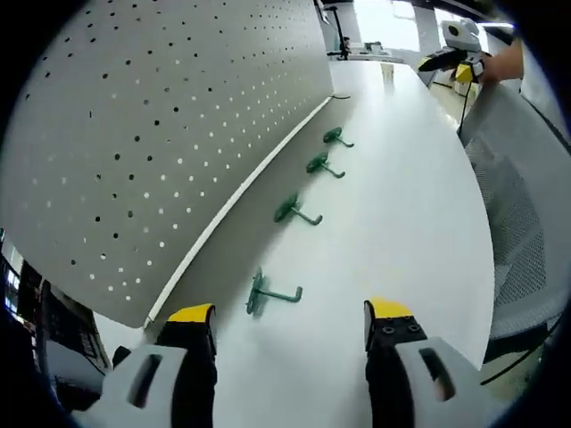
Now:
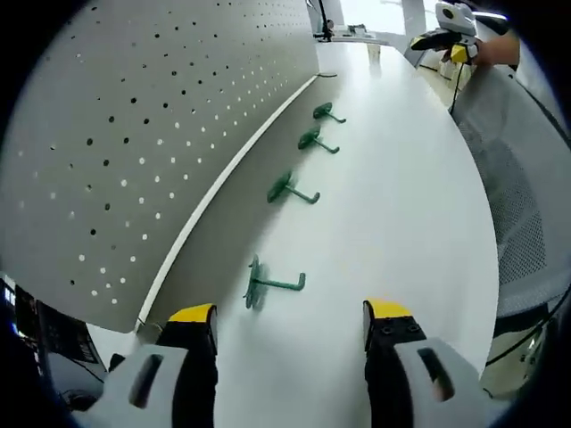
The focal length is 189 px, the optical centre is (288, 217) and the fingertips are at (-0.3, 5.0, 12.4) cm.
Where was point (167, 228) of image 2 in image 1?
[183, 238]
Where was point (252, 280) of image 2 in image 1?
[254, 290]
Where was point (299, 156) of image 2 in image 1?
[306, 180]
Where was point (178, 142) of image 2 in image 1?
[196, 161]
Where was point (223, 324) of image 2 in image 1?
[225, 329]
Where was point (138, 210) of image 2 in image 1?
[157, 219]
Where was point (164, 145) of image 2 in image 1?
[183, 164]
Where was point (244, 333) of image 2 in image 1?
[245, 338]
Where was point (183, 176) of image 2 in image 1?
[199, 193]
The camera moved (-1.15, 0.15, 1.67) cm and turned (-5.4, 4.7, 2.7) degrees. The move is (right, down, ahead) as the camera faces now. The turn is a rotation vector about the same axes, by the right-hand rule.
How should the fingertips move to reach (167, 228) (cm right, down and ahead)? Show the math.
In image 1: (183, 238)
Lens distortion: too large to triangulate
Estimated depth ≈ 17.0 cm
Right of the camera ≈ -12.8 cm
Down from the camera ≈ 1.2 cm
From the fingertips = (right, down, depth) − fingertips = (-12.8, 1.2, 17.0) − (-0.3, 5.0, 12.4) = (-12.5, -3.8, 4.6) cm
Would closing now pinch that exact spot? no
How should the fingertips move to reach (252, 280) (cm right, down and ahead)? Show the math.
In image 1: (254, 290)
Lens distortion: small
Corrected for the turn = (254, 290) rotated by (5.4, -4.7, -2.7) degrees = (242, 273)
Parallax in x = 242 − 252 = -10 px
Pixels from centre = 242 − 288 = -46 px
Depth = (focal length × move right − pixels from centre × move ahead) ÷ parallax = (189 × (-1.15) − (-46) × 1.67) ÷ (-10) = (-217.35 − (-76.82)) ÷ (-10) = -140.53 ÷ (-10) = 14.1 cm
Right of the camera ≈ -2.8 cm
Down from the camera ≈ 4.9 cm
From the fingertips = (right, down, depth) − fingertips = (-2.8, 4.9, 14.1) − (-0.3, 5.0, 12.4) = (-2.5, -0.1, 1.7) cm
Would closing now pinch that exact spot? no
